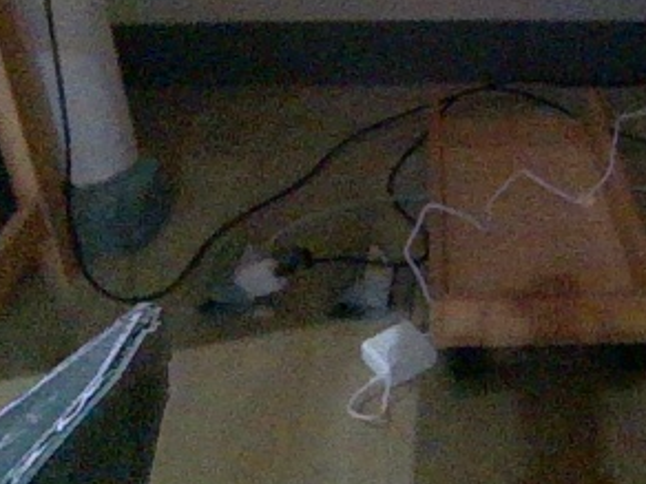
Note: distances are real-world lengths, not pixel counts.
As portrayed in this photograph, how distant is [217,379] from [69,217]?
336mm

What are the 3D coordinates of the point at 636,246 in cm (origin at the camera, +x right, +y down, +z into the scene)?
(38.5, 0.7, 105.5)

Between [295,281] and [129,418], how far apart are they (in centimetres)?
104.2

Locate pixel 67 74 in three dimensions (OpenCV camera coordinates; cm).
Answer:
(-31.5, -21.1, 113.2)

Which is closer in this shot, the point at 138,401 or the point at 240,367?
the point at 138,401

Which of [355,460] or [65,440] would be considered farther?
[355,460]

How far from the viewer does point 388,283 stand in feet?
3.656

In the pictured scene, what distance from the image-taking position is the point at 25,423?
0.281 ft

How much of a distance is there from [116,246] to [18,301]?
13.6cm

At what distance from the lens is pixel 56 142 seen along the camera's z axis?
1.158 m

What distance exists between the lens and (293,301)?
1.112 metres

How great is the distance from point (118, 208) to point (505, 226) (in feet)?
1.690

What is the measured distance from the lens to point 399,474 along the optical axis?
2.959 feet

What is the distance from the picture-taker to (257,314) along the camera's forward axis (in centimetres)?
110.1

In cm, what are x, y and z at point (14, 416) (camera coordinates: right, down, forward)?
(-2.7, 1.5, 8.5)

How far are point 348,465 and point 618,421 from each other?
0.930 feet

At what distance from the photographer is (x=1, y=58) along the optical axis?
104.2 centimetres

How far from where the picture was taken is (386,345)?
101.6 cm

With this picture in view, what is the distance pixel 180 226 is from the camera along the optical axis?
4.199 ft

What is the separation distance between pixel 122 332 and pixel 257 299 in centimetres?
102.2

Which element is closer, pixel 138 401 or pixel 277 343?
pixel 138 401
